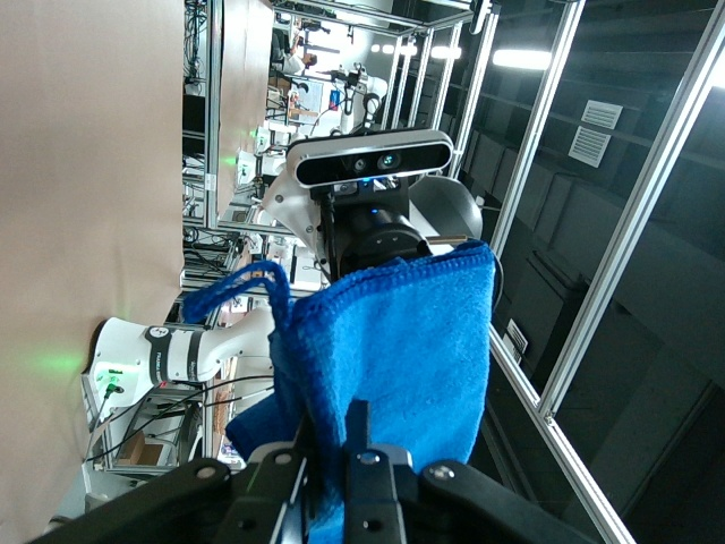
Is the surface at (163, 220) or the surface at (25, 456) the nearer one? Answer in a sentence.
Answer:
The nearer one is the surface at (25, 456).
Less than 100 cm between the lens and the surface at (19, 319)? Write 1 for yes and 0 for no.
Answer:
1
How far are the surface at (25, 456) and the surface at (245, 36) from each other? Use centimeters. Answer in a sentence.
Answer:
They're about 240.3 cm apart.
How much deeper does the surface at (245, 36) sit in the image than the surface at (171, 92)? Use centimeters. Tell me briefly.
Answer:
About 119.7 cm.
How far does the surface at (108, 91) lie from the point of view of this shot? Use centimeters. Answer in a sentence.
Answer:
Its depth is about 84.9 cm.
